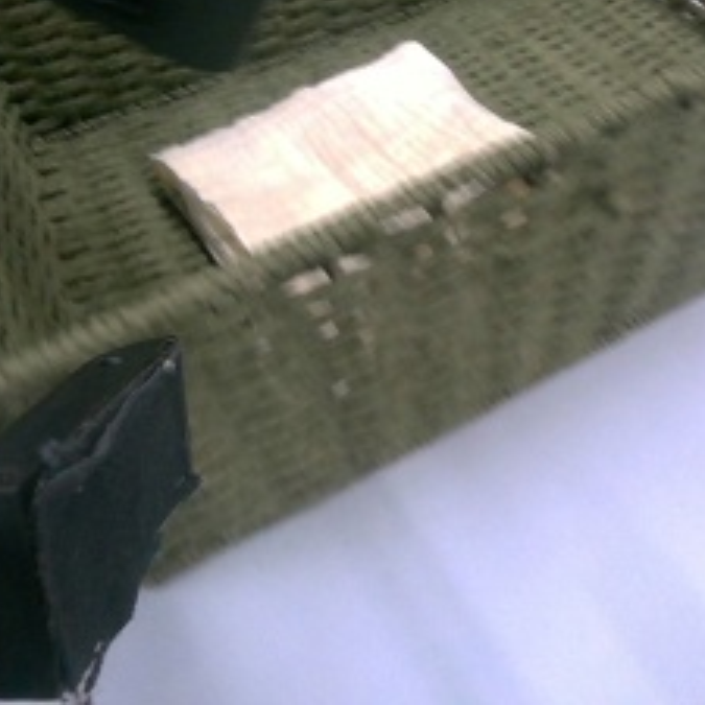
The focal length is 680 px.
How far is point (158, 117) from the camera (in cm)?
36.3
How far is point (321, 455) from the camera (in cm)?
20.9
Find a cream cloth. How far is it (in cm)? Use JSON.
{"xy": [377, 126], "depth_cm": 30.8}
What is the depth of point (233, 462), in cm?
18.7
